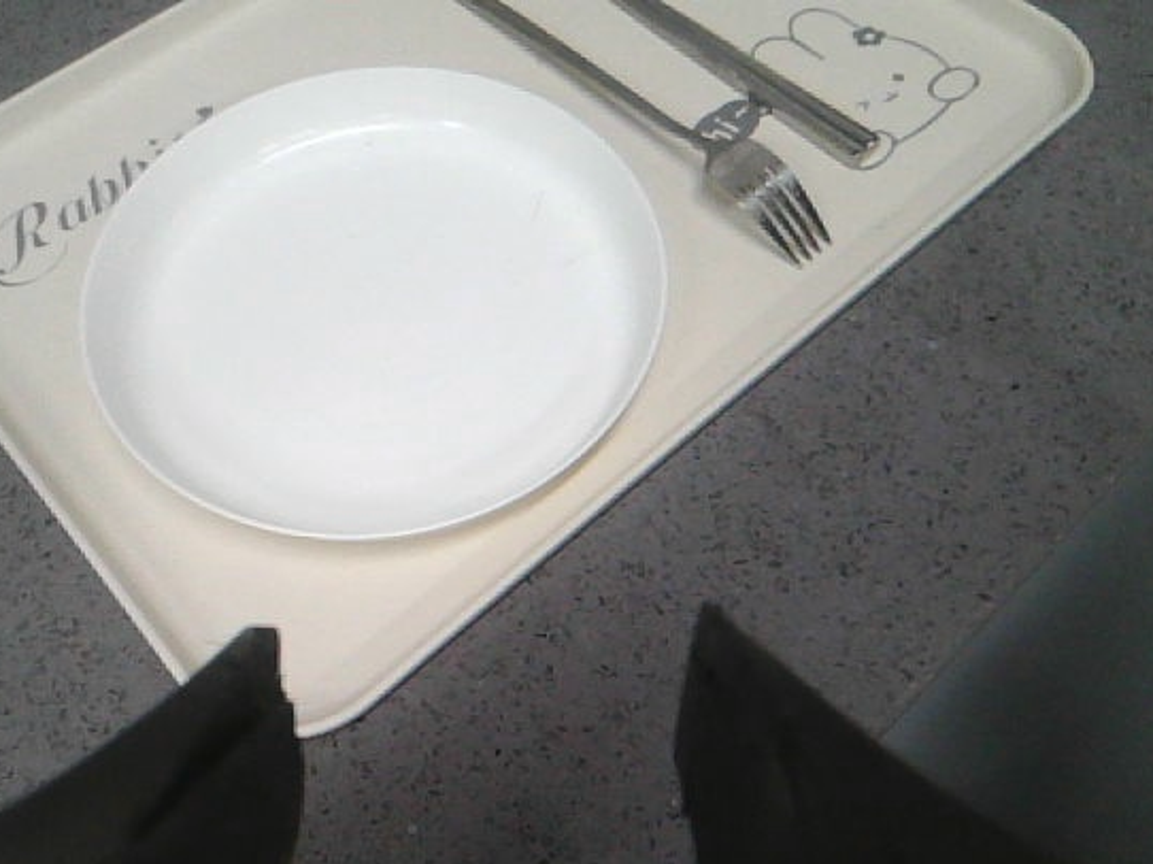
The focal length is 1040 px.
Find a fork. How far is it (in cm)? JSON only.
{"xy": [754, 179], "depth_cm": 34.6}
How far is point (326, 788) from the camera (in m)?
0.275
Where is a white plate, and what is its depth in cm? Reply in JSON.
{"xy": [375, 303], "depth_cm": 34.7}
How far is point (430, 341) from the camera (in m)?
0.338
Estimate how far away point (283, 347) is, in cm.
34.0
